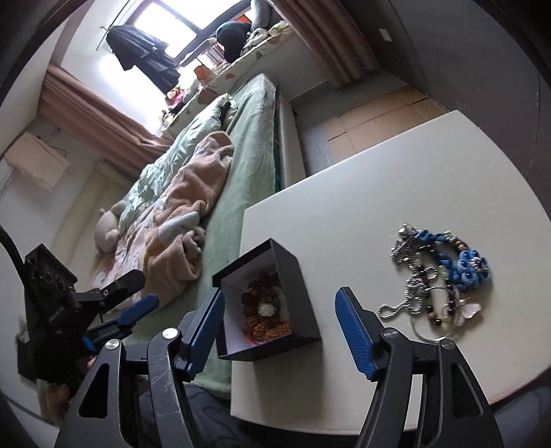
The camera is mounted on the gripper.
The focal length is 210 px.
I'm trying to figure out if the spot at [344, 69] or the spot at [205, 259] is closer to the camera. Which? The spot at [205, 259], I think.
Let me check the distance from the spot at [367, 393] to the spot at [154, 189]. ~1.189 m
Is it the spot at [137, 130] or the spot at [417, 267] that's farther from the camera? The spot at [137, 130] is deeper.
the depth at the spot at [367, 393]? About 0.146 m from the camera.
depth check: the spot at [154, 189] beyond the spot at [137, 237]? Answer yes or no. yes
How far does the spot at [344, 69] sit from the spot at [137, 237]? About 1.602 m apart.
